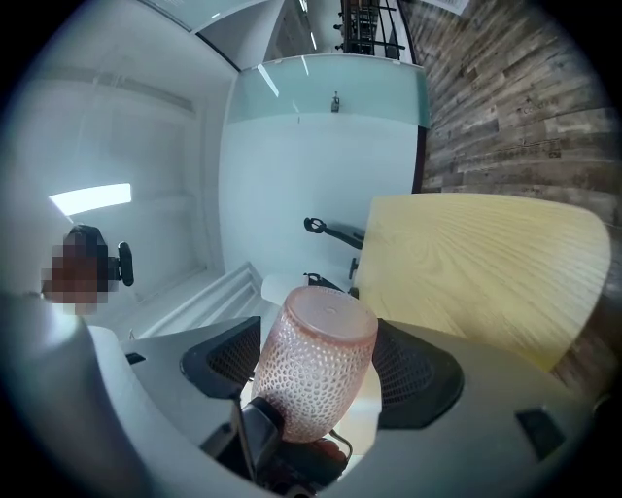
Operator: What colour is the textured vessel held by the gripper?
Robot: Translucent pink
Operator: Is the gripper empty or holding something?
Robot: The gripper is holding something between its jaws.
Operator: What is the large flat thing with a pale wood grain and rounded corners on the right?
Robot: A table top
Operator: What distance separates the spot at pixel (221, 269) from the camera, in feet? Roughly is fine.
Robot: The camera is 7 feet from the spot at pixel (221, 269).
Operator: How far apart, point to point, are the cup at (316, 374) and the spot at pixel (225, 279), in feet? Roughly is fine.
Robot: Around 6 feet.
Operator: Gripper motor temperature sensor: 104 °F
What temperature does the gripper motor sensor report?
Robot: The gripper motor sensor reports 104 °F.
